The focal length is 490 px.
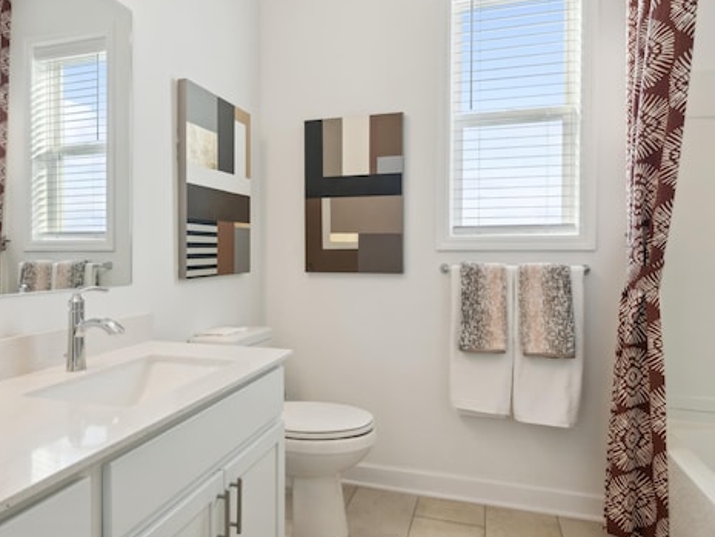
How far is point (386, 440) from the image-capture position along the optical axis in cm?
238

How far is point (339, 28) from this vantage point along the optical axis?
2.38 meters

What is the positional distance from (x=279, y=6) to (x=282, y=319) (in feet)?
5.27

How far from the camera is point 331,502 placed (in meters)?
1.88

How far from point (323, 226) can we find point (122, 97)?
110 centimetres

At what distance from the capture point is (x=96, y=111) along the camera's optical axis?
1.45 metres

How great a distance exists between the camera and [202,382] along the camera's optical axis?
1.17 metres

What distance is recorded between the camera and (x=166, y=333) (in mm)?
1808

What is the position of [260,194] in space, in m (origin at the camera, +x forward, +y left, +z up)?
(2.50, 0.50, 0.38)

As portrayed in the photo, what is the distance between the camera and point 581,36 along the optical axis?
209 cm

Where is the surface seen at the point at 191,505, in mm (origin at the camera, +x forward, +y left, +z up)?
(1051, 359, -509)

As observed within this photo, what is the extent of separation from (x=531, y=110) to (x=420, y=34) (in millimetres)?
620

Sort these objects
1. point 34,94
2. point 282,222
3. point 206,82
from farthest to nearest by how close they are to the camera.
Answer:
point 282,222, point 206,82, point 34,94

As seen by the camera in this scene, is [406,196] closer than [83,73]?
No

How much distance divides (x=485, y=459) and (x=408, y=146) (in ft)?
4.85

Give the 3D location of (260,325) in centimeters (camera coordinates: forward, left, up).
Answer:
(251, 50, -29)

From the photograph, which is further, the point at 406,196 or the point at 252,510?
the point at 406,196

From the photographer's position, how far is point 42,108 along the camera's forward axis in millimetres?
1281

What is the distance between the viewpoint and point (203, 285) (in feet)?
6.68

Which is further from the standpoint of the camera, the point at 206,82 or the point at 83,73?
the point at 206,82

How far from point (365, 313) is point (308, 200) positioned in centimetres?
62

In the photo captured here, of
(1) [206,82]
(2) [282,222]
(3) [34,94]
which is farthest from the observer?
(2) [282,222]

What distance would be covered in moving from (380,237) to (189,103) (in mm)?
1017
